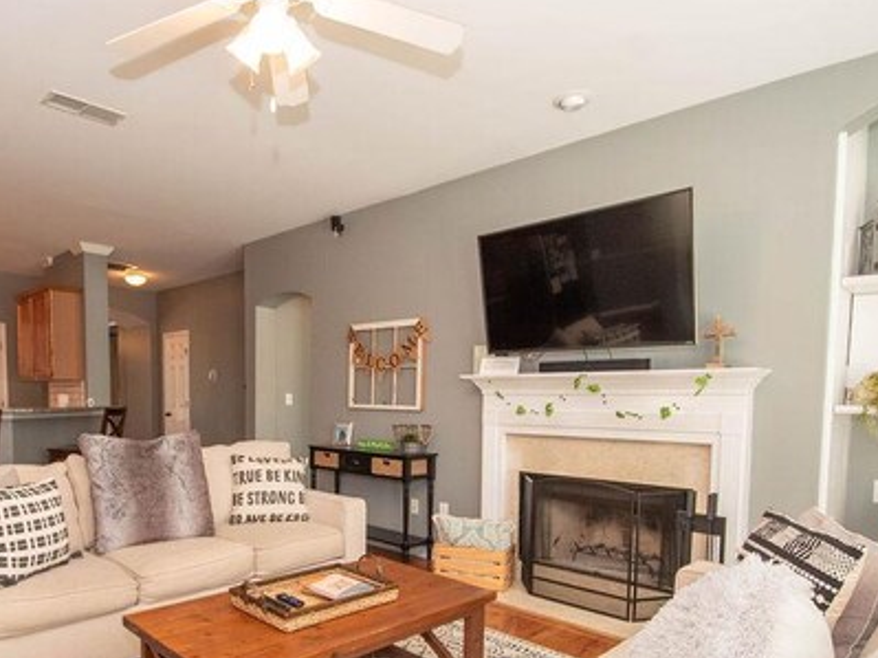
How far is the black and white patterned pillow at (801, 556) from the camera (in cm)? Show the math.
Edge pixels: (757, 521), (851, 595)
Physical size ≈ 28.0 cm
Apparent size = √((851 − 757)² + (595 − 521)²) = 120 px
Focal length ≈ 620 px
Distance from the camera = focal length × physical size / apparent size = 620 × 28.0 / 120 = 144.7 cm
